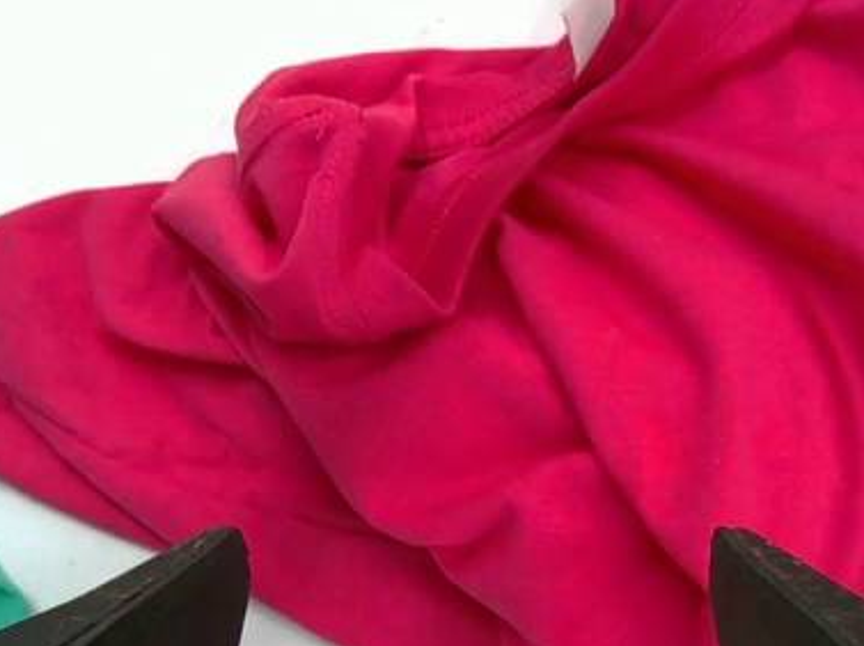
Input: whats the distance gripper tips -> the t-shirt at (849, 271)
Output: 14.5 centimetres
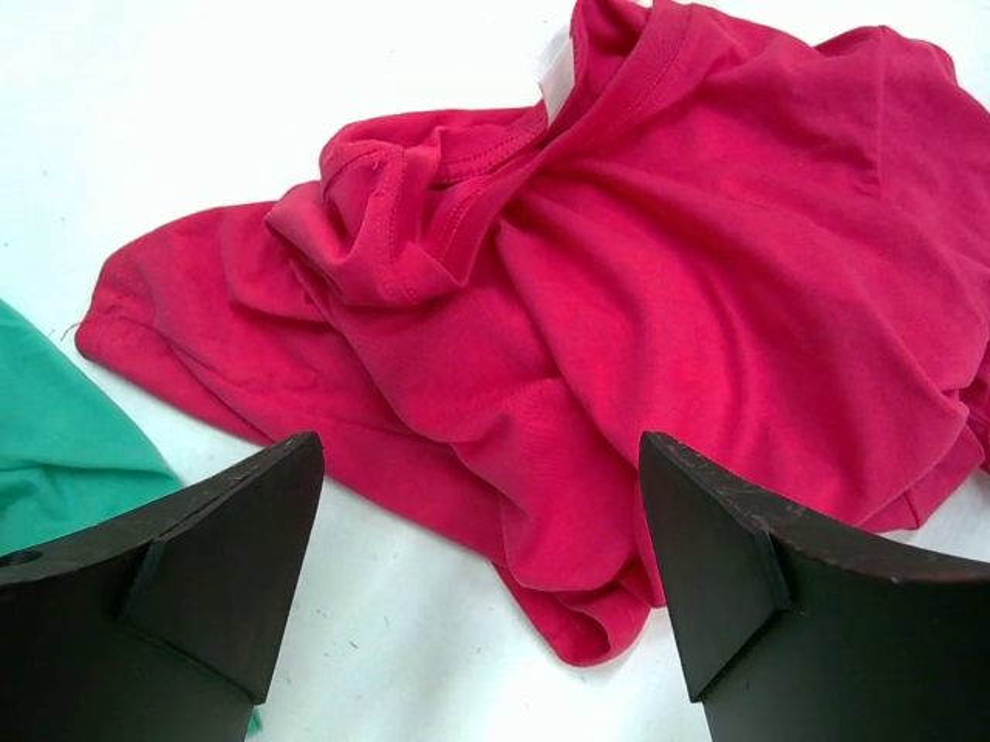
Input: whats the distance gripper tips -> the t-shirt at (730, 258)
Output: 14.5 centimetres
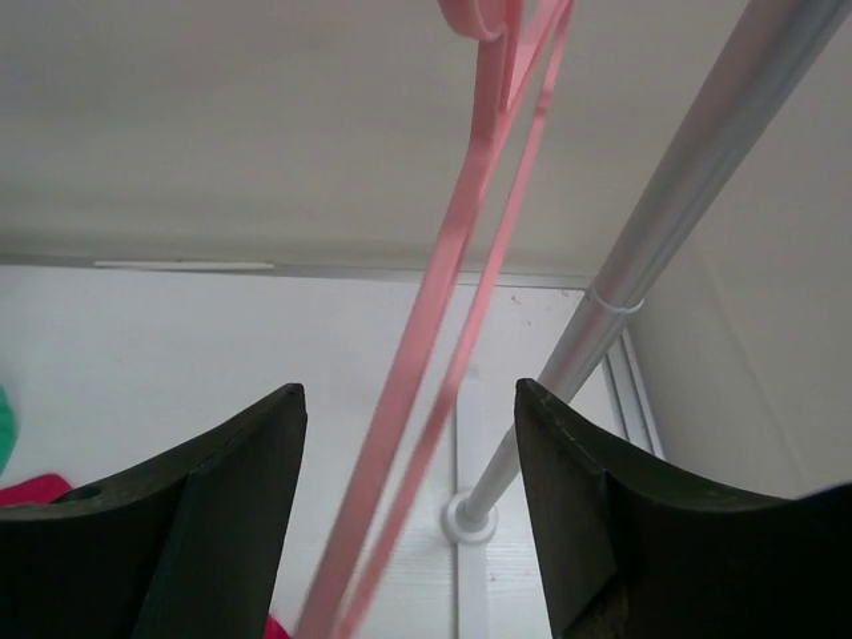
Input: whats the distance gripper tips -> the bar at (779, 36)
Output: 12.4 centimetres
